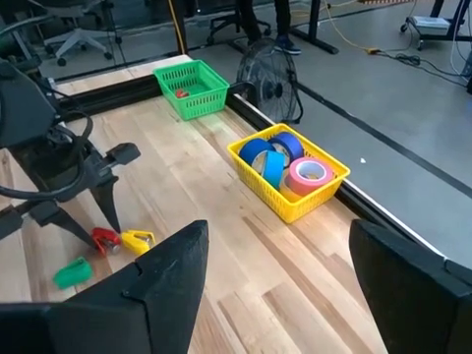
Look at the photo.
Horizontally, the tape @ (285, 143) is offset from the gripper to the right.
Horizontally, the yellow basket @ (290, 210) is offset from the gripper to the right.
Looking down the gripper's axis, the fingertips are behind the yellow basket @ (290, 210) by 27.5 centimetres.
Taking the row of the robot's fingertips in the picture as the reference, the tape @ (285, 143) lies above it.
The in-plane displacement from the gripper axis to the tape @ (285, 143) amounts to 3.7 centimetres to the right and 6.7 centimetres down.
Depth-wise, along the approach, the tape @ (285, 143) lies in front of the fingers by 37.9 centimetres.
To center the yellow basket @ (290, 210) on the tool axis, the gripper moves 3.6 centimetres to the right and 13.0 centimetres down.
